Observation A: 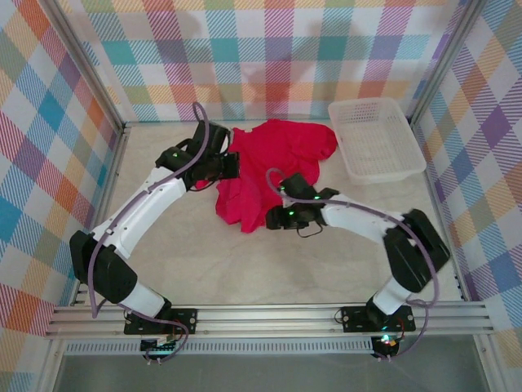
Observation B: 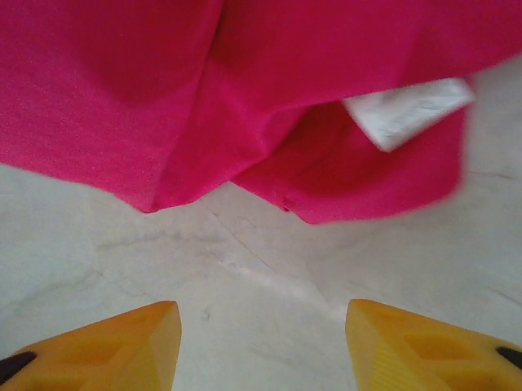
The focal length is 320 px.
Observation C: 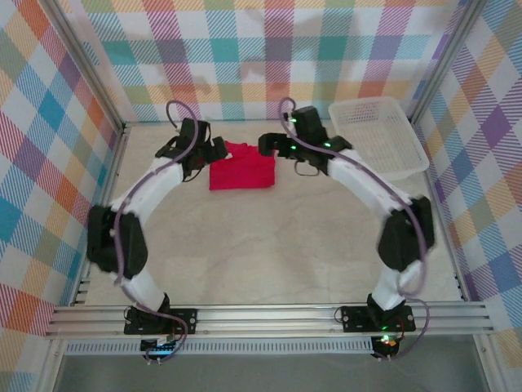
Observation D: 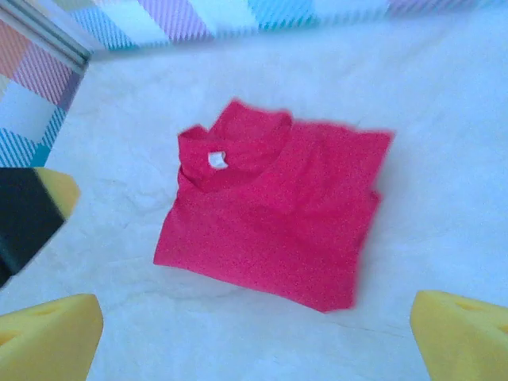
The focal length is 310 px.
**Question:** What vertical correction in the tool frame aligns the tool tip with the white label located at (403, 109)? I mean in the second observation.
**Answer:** Up 53mm.

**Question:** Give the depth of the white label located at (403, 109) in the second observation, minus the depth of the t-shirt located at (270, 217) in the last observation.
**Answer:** -194mm.

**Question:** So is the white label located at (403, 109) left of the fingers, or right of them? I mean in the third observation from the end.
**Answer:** Right.

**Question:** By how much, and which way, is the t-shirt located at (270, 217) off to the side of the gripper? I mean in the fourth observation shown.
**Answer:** Right 16mm.

